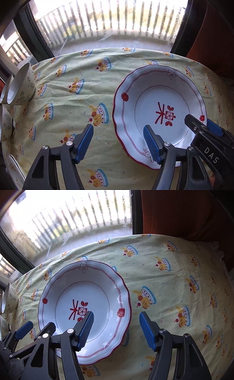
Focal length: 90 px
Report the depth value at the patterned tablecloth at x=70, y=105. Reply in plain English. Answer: Around 158 millimetres.
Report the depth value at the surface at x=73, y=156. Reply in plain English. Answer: Around 60 millimetres.
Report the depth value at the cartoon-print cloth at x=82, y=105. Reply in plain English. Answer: Around 157 millimetres.
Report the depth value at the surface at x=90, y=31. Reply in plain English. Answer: Around 1366 millimetres.
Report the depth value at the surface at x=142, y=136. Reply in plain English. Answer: Around 129 millimetres.
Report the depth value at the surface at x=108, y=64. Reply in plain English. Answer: Around 191 millimetres.
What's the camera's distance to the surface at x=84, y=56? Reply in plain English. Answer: The camera is 208 millimetres from the surface at x=84, y=56.
